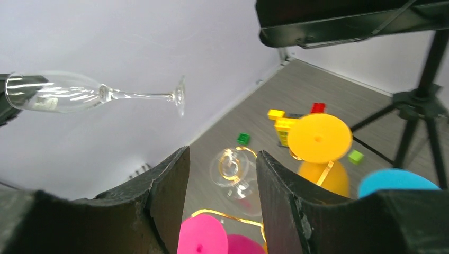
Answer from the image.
The tripod — depth? Tell me briefly. Answer: 13.5in, roughly.
fingertips to the small white sticker located at column 45, row 103, forward component along the approach axis only? Tell me briefly. Answer: Roughly 5.4in.
Lateral offset direction of the tripod relative to the TCP: left or right? Tell me briefly. Answer: Looks like right.
What left-right shift would put the TCP in line with the small white sticker located at column 45, row 103? Tell me briefly. Answer: Around 9.5in left.
